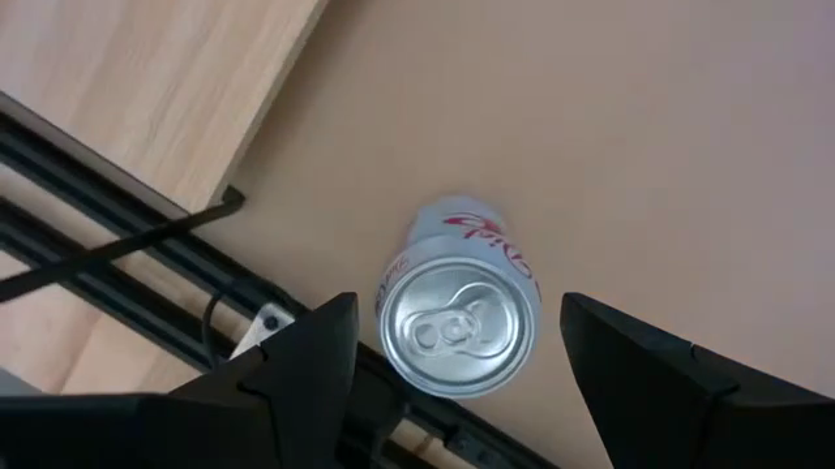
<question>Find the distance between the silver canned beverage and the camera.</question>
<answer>11.2cm</answer>
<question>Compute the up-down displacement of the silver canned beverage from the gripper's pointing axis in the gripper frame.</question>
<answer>up 0.2cm</answer>
